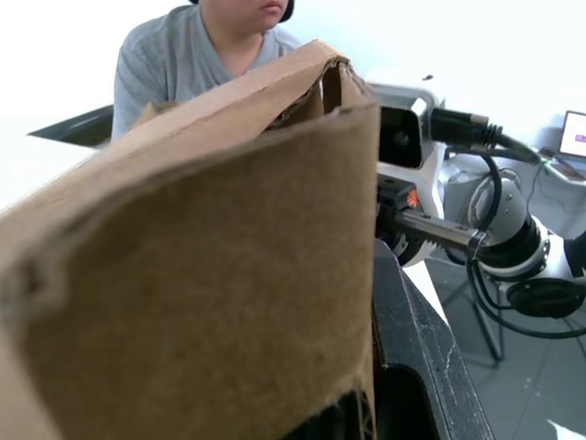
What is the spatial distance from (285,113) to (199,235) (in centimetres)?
2.5

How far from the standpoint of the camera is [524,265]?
34.6 centimetres

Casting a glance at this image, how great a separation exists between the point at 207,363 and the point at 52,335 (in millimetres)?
19

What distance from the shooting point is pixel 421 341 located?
0.211 feet

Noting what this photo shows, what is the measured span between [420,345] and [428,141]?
14.6cm

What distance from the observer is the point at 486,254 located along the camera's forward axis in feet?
1.148

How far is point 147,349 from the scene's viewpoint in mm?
52

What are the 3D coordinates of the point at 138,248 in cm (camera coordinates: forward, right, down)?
(5.0, -1.9, 0.3)

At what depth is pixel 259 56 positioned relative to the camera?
85.4cm

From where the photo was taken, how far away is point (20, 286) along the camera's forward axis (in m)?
0.046

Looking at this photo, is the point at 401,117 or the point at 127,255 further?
the point at 401,117

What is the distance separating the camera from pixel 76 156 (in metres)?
0.697

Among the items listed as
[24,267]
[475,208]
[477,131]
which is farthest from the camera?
[475,208]

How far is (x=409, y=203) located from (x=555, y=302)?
25.0 centimetres

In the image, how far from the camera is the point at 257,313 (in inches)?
2.24

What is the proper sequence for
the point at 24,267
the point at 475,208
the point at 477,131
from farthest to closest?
the point at 475,208
the point at 477,131
the point at 24,267

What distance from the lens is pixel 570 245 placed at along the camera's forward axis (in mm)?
352

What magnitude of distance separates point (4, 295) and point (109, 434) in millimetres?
22

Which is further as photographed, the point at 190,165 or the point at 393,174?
the point at 393,174

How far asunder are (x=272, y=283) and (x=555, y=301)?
1.278ft

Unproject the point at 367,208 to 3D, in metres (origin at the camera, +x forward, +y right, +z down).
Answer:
(0.062, 0.012, -0.002)

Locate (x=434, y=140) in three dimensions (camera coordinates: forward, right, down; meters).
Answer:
(0.189, 0.068, -0.039)

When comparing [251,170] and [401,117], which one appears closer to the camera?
[251,170]
